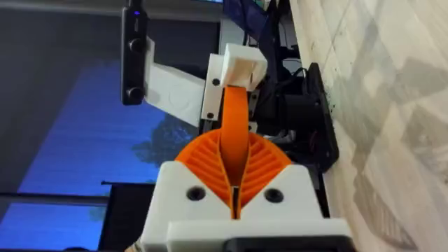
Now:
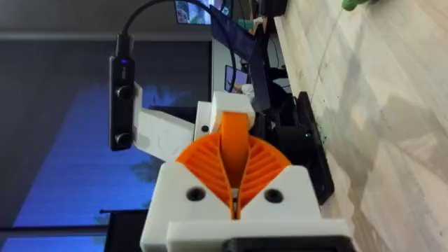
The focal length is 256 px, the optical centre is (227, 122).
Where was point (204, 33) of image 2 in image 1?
[213, 14]
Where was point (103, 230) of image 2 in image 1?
[103, 202]
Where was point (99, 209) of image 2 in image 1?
[101, 180]
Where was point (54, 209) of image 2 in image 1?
[57, 178]
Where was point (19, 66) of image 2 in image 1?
[26, 35]
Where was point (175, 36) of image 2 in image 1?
[183, 14]
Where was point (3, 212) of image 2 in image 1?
[8, 177]
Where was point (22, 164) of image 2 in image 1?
[26, 133]
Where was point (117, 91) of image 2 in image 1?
[130, 44]
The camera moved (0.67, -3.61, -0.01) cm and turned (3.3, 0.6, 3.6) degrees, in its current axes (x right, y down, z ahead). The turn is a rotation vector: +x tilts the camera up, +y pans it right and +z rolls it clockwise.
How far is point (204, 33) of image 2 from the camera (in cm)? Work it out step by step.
Match in image 1: (213, 14)
Lens distortion: small
Without the rotation = (213, 14) rotated by (-3.3, -0.6, -3.6) degrees = (204, 32)
Disparity in y = 32 − 33 = -1 px, too small to triangulate
Depth ≈ 375.3 cm
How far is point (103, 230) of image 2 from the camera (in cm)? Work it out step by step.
Match in image 1: (103, 202)
Lens distortion: small
Without the rotation = (103, 202) rotated by (-3.3, -0.6, -3.6) degrees = (103, 227)
Disparity in y = 227 − 230 = -3 px, too small to triangulate
Depth ≈ 213.4 cm
